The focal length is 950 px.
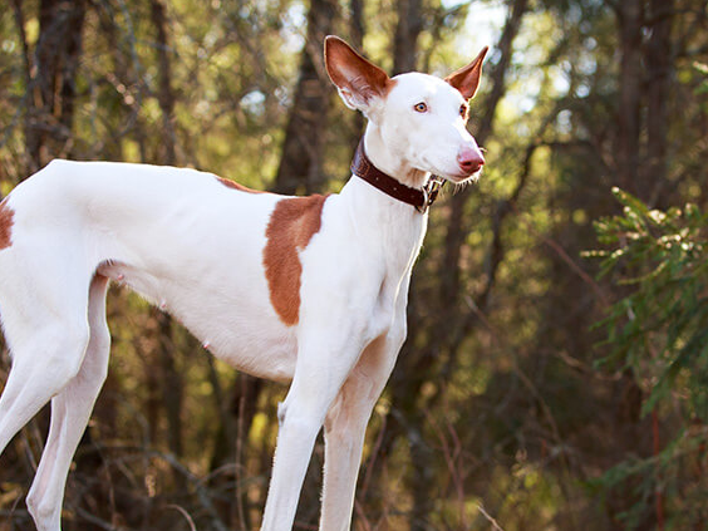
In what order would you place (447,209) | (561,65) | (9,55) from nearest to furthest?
(9,55) → (447,209) → (561,65)

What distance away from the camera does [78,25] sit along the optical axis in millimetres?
7293

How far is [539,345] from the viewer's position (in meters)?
9.65

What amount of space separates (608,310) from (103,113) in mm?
4996

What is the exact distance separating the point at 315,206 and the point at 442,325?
19.1 ft

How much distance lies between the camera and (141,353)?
8.91 meters

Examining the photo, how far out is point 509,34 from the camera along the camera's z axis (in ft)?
29.3

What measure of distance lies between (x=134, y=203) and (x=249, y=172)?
31.3 feet

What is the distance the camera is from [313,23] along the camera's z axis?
9025 mm

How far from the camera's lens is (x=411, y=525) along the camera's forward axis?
834cm

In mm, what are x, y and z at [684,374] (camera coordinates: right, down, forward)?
(3154, 1041, 8932)

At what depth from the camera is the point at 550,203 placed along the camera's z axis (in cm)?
1000

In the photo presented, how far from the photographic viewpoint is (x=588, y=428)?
33.4ft

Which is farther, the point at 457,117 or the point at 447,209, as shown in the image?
the point at 447,209

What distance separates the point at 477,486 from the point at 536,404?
3.47 ft

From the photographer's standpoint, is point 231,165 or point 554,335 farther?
point 231,165

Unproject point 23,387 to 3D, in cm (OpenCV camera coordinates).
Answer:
(-122, 45, 358)

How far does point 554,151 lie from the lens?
10.1m

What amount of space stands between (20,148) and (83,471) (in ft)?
8.70

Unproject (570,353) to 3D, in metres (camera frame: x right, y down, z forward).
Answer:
(2.29, 0.93, 9.95)

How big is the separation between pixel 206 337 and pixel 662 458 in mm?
3681

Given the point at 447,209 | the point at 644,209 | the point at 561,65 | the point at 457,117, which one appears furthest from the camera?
the point at 561,65
